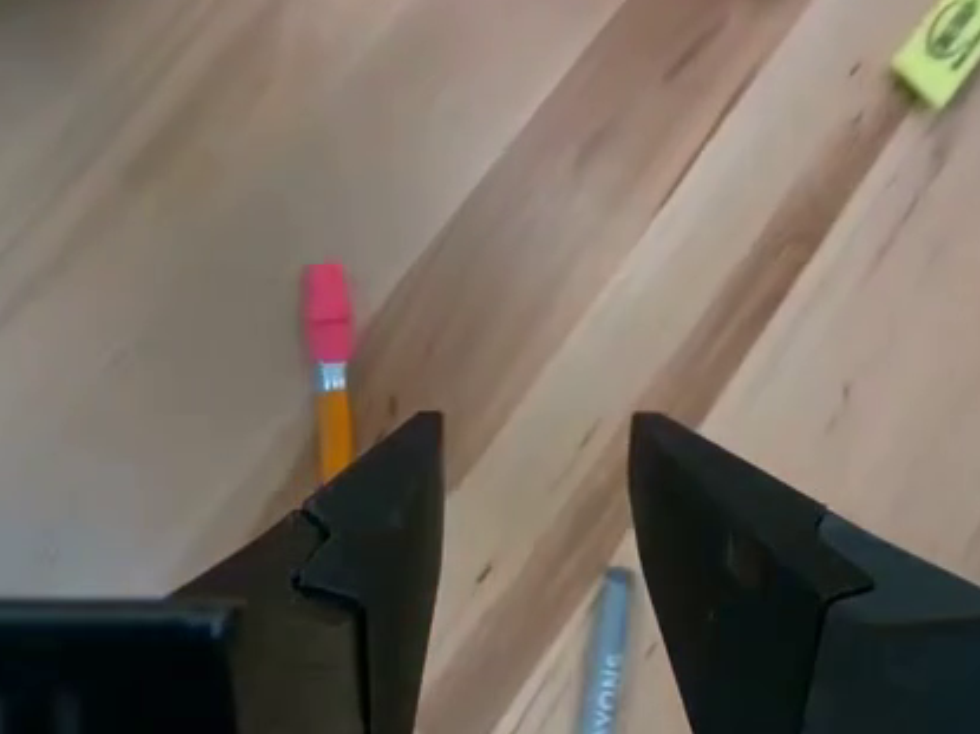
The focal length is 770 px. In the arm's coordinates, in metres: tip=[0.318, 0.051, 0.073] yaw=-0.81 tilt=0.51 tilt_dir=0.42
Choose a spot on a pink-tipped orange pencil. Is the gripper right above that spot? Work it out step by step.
Pink-tipped orange pencil: pixel (329, 371)
Where the gripper would land: (458, 436)
Gap right in the picture ~ -0.033 m
Gap up in the picture ~ 0.016 m
Picture right, in the arm's axes = (cos(yaw), sin(yaw)) = (cos(-0.81), sin(-0.81)) = (0.689, -0.724)
Picture up, in the arm's axes = (-sin(yaw), cos(yaw)) = (0.724, 0.689)
Move = gap right * picture right + gap up * picture up = -0.033 * (0.689, -0.724) + 0.016 * (0.724, 0.689) = (-0.011, 0.035) m
Target = tip + move = (0.318, 0.051) + (-0.011, 0.035) = (0.307, 0.086) m
Distance to move = sqrt((-0.011)**2 + 0.035**2) = 0.037 m
Lined up (within 0.02 m)? 0.037 >= 0.02, so no
